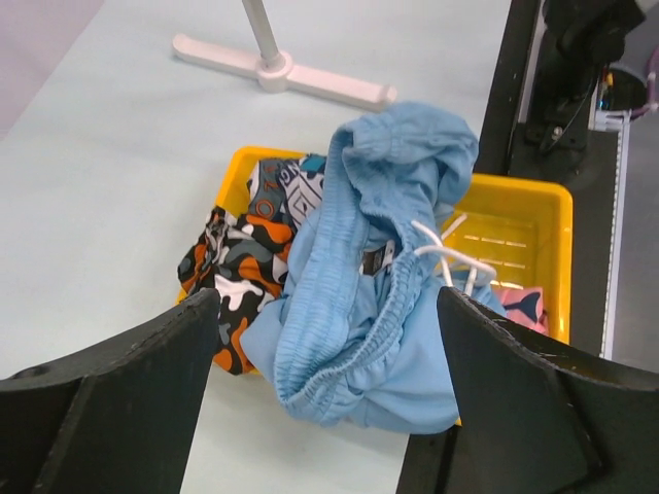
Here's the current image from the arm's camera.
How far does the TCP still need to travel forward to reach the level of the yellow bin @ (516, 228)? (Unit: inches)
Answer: 8.9
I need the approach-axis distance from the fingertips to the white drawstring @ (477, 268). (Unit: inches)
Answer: 5.4
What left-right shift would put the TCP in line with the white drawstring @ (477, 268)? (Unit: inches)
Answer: 5.2 to the right
